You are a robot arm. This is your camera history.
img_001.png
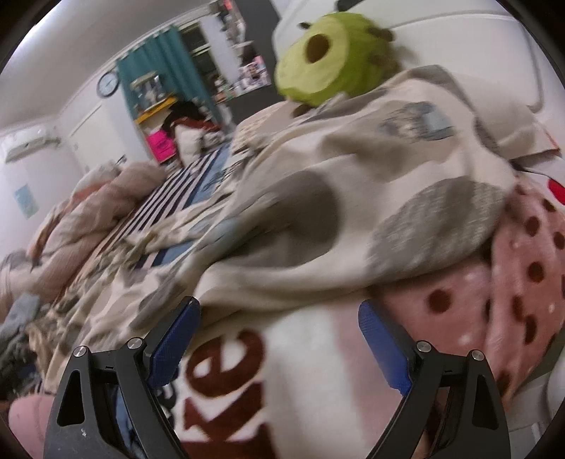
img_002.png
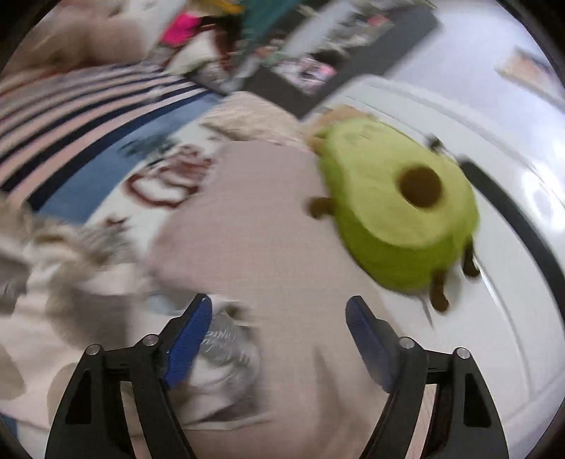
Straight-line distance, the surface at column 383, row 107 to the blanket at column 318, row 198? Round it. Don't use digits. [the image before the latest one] Eleven centimetres
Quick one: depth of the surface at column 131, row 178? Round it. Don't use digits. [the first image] Eighty-six centimetres
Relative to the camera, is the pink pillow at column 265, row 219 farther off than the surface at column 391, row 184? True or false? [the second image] False
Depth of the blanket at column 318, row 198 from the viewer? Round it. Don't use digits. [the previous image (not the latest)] Fourteen centimetres
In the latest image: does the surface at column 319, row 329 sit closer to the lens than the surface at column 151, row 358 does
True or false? False
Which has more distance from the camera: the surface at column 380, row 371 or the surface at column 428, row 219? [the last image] The surface at column 428, row 219
